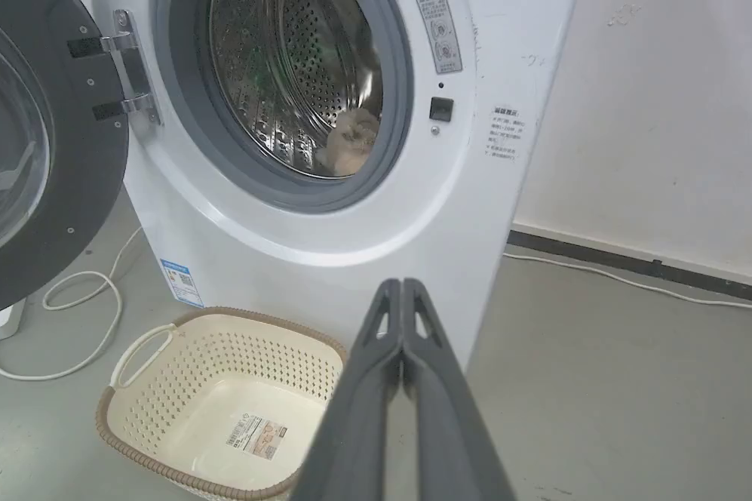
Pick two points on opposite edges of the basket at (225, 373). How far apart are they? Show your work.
Physical span ≈ 25.5 cm
Opposite edges: (178, 485), (251, 312)
Span in the image = √((251 - 178)² + (485 - 312)²) = 188 px
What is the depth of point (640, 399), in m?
0.666
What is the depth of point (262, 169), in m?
0.553
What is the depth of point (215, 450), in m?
0.559
